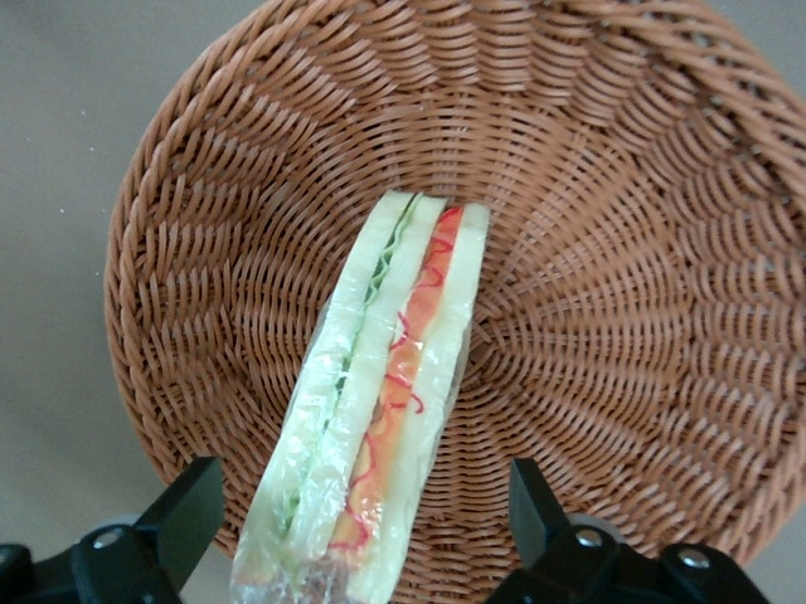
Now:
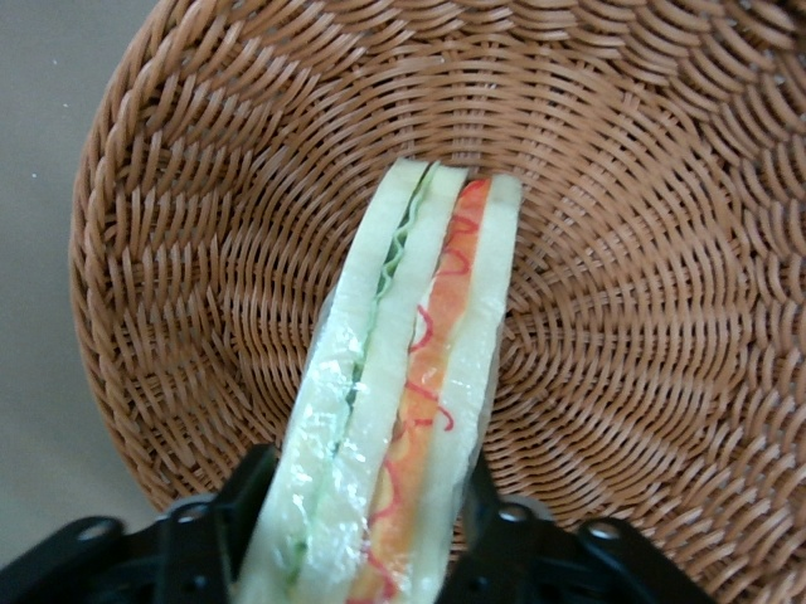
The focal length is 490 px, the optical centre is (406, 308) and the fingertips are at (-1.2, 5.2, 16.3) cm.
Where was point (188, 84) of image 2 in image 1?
[208, 135]
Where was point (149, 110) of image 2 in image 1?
[176, 157]
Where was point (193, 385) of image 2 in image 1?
[209, 393]
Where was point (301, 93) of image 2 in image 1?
[302, 137]
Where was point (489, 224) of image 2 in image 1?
[460, 245]
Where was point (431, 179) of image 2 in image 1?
[414, 207]
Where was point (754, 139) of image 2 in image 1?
[679, 170]
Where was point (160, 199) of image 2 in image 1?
[182, 230]
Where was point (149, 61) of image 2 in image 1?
[178, 117]
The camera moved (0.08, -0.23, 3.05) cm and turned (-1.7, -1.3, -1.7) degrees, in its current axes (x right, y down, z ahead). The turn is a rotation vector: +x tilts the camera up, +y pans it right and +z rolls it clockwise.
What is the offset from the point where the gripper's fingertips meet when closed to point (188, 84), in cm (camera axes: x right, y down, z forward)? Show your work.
Same point in image 1: (208, 135)
Lens distortion: small
Corrected for the turn = (208, 135) rotated by (1.7, 1.3, 1.7) degrees = (224, 114)
Parallax in x = 224 - 188 = 36 px
Pixels from centre = 224 - 406 = -182 px
Depth = (focal length * move right - pixels from centre * move ahead) / parallax = (490 * 0.08 - (-182) * 3.05) / 36 = (39.2 - (-555.1)) / 36 = 594.3 / 36 = 16.5 cm
Right of the camera = (x - centre x) * depth / focal length = (188 - 406) * 16.5 / 490 = -7.3 cm
Down from the camera = (y - centre y) * depth / focal length = (84 - 308) * 16.5 / 490 = -7.5 cm
From the fingertips = (right, down, depth) - fingertips = (-7.3, -7.5, 16.5) - (-1.2, 5.2, 16.3) = (-6.1, -12.7, 0.2) cm
Between the fingers? no
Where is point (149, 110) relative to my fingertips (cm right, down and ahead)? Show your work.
Same point in image 1: (176, 157)
Lens distortion: small
Corrected for the turn = (176, 157) rotated by (1.7, 1.3, 1.7) degrees = (192, 136)
Parallax in x = 192 - 149 = 43 px
Pixels from centre = 192 - 406 = -214 px
Depth = (focal length * move right - pixels from centre * move ahead) / parallax = (490 * 0.08 - (-214) * 3.05) / 43 = (39.2 - (-652.7)) / 43 = 691.9 / 43 = 16.1 cm
Right of the camera = (x - centre x) * depth / focal length = (149 - 406) * 16.1 / 490 = -8.4 cm
Down from the camera = (y - centre y) * depth / focal length = (110 - 308) * 16.1 / 490 = -6.5 cm
From the fingertips = (right, down, depth) - fingertips = (-8.4, -6.5, 16.1) - (-1.2, 5.2, 16.3) = (-7.2, -11.7, -0.2) cm
Between the fingers? no
